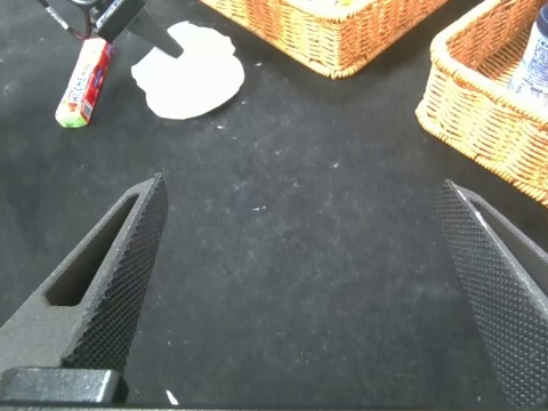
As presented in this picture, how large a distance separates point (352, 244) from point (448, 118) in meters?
0.13

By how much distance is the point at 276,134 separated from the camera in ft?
1.10

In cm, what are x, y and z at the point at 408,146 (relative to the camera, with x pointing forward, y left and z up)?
(30.8, -11.1, 4.9)

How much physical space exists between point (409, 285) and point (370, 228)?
4.9cm

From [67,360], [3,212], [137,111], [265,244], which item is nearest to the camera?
[67,360]

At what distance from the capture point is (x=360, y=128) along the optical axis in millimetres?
325

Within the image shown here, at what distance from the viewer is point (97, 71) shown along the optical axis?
0.41 m

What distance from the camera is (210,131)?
35.0 cm

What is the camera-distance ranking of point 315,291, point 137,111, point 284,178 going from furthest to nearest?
1. point 137,111
2. point 284,178
3. point 315,291

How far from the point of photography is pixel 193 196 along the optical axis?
313 mm

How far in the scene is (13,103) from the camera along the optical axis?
420 millimetres

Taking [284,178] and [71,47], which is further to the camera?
[71,47]

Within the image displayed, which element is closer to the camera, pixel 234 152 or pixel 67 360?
pixel 67 360

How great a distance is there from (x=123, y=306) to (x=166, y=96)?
32.5 cm

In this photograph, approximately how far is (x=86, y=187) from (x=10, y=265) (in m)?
0.09

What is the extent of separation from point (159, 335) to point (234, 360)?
0.06 meters

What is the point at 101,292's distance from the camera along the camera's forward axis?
79 millimetres

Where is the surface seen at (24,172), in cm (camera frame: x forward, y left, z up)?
(35.8, 24.2, 3.2)

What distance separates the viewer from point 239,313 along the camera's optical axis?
0.25 m

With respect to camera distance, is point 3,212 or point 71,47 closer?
point 3,212

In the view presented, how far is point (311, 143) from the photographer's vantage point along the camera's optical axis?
32.4cm

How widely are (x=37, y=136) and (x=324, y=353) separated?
358mm

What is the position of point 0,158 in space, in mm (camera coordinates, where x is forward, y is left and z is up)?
(374, 278, 48)
